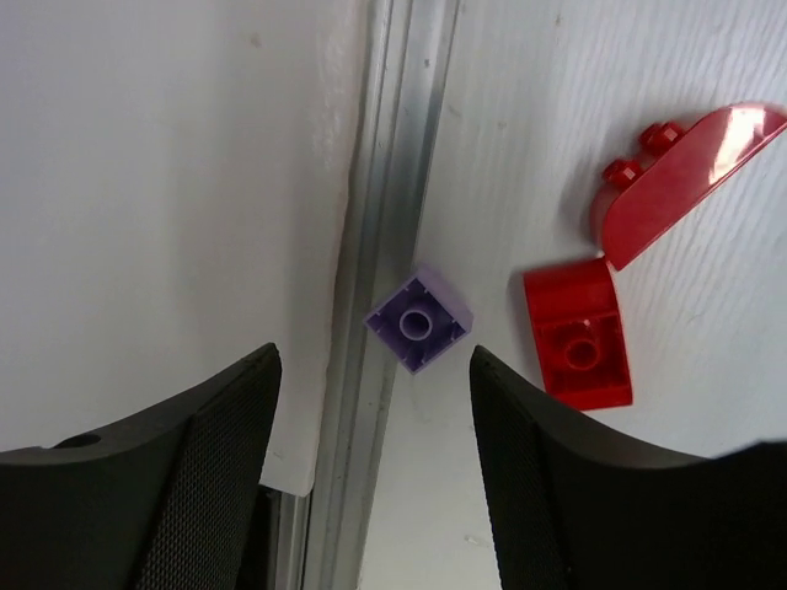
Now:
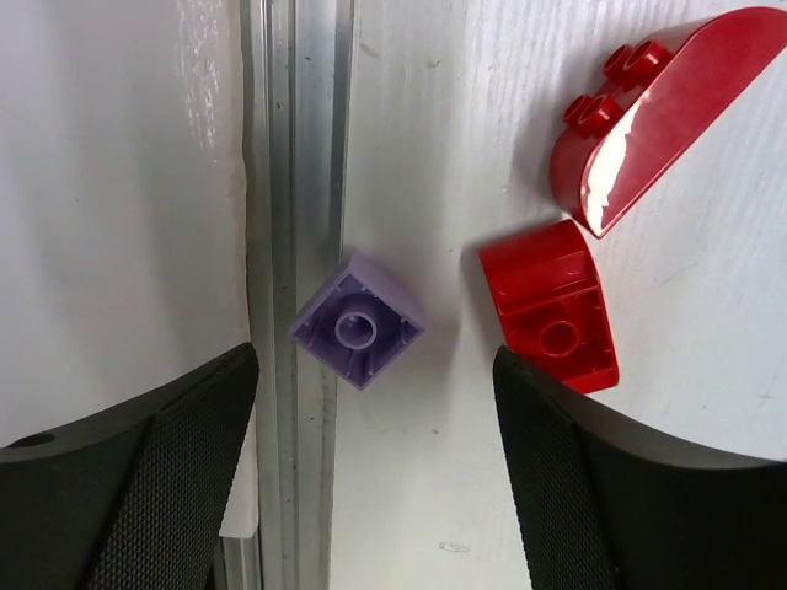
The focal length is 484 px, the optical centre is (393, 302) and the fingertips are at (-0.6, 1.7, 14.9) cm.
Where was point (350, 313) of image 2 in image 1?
[413, 310]
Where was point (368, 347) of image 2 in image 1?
[423, 340]
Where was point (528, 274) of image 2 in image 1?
[559, 297]
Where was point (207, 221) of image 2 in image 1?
[314, 228]
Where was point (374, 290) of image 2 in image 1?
[434, 294]
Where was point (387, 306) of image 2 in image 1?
[443, 308]
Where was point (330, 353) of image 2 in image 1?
[393, 340]
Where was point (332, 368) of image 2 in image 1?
[393, 353]
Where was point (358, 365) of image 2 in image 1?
[414, 355]
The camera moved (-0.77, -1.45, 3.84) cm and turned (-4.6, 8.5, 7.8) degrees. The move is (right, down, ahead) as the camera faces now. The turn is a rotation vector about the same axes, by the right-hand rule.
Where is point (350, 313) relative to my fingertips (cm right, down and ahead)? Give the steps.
In image 1: (413, 310)
Lens distortion: small
Without the rotation = (413, 310) rotated by (4.6, -8.5, -7.8) degrees = (339, 273)
Parallax in y = 273 - 313 = -40 px
Pixels from centre = 273 - 302 = -29 px
Depth = (focal length * move down - pixels from centre * move ahead) / parallax = (484 * (-1.45) - (-29) * 3.84) / (-40) = (-701.8 - (-111.36)) / (-40) = -590.44 / (-40) = 14.8 cm
Right of the camera = (x - centre x) * depth / focal length = (350 - 393) * 14.8 / 484 = -1.3 cm
Down from the camera = (y - centre y) * depth / focal length = (313 - 302) * 14.8 / 484 = 0.3 cm
From the fingertips = (right, down, depth) - fingertips = (-1.3, 0.3, 14.8) - (-0.6, 1.7, 14.9) = (-0.7, -1.4, -0.1) cm
Would the fingertips close on that exact spot? maybe
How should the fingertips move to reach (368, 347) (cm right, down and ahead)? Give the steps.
In image 1: (423, 340)
Lens distortion: small
Without the rotation = (423, 340) rotated by (4.6, -8.5, -7.8) degrees = (353, 302)
Parallax in y = 302 - 347 = -45 px
Pixels from centre = 302 - 302 = 0 px
Depth = (focal length * move down - pixels from centre * move ahead) / parallax = (484 * (-1.45) - 0 * 3.84) / (-45) = (-701.8 - 0) / (-45) = -701.8 / (-45) = 15.6 cm
Right of the camera = (x - centre x) * depth / focal length = (368 - 393) * 15.6 / 484 = -0.8 cm
Down from the camera = (y - centre y) * depth / focal length = (347 - 302) * 15.6 / 484 = 1.5 cm
From the fingertips = (right, down, depth) - fingertips = (-0.8, 1.5, 15.6) - (-0.6, 1.7, 14.9) = (-0.2, -0.2, 0.7) cm
Would the fingertips close on that exact spot? maybe
